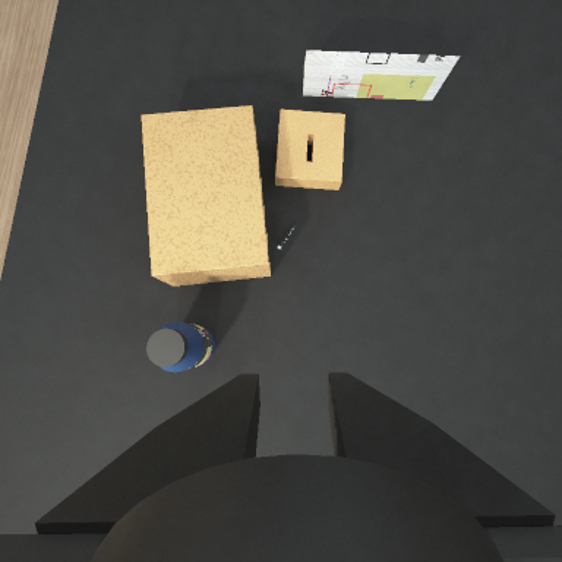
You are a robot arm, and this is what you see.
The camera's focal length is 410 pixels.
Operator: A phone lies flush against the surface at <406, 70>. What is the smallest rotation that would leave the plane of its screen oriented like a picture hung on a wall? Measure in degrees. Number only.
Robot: 0
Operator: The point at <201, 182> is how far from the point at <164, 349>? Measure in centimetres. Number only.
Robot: 15.6
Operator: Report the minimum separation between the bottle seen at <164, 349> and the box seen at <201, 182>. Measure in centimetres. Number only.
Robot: 4.3
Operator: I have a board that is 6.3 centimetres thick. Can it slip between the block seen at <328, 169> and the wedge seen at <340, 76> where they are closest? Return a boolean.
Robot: False
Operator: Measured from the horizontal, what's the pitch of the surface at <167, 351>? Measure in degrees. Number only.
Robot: 0
